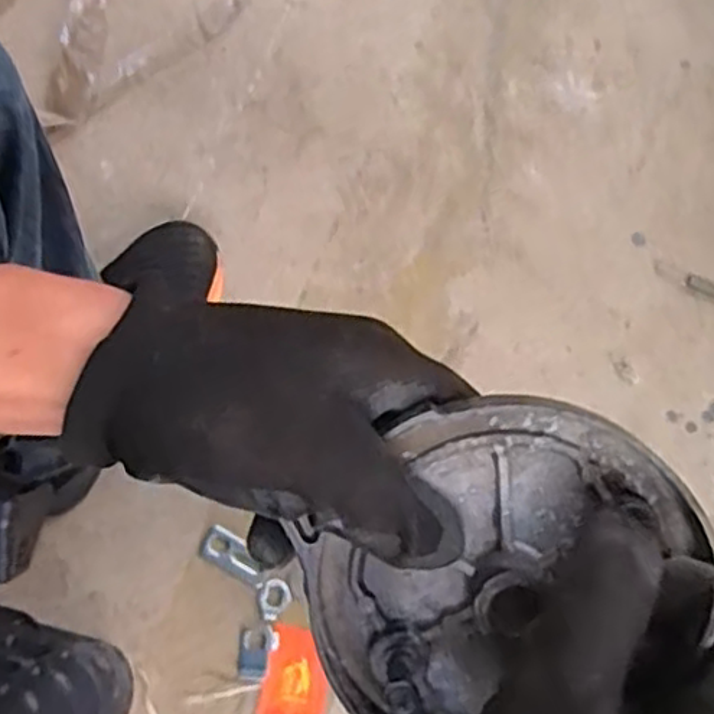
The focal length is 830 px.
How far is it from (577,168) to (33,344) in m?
0.663

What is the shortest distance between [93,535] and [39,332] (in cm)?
50.6

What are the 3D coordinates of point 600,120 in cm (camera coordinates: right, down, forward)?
(23.8, -23.3, 80.7)

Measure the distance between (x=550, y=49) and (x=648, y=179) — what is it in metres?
0.162

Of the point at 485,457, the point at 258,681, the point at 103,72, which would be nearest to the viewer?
the point at 485,457

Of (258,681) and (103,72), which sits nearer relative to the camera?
(258,681)

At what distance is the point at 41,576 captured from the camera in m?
0.697

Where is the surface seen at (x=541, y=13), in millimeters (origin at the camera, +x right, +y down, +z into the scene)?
(188, -350, 821)

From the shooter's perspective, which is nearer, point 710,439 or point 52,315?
point 52,315

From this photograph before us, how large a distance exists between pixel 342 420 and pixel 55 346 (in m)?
0.086

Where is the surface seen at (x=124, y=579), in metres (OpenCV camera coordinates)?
(-0.191, 0.178, 0.700)

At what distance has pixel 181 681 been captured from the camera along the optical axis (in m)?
0.692

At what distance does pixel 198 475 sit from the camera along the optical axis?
0.783ft

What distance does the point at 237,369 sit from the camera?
23.7 centimetres

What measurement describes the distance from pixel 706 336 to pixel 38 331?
0.652 metres

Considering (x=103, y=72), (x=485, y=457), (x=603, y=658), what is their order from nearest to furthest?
1. (x=603, y=658)
2. (x=485, y=457)
3. (x=103, y=72)

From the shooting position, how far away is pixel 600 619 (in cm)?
23.2

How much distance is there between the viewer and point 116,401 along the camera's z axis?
0.783 ft

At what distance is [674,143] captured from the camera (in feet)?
2.629

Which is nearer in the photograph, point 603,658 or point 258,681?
point 603,658

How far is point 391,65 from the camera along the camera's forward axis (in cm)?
81.5

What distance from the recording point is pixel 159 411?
0.766 ft

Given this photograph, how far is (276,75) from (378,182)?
154 millimetres
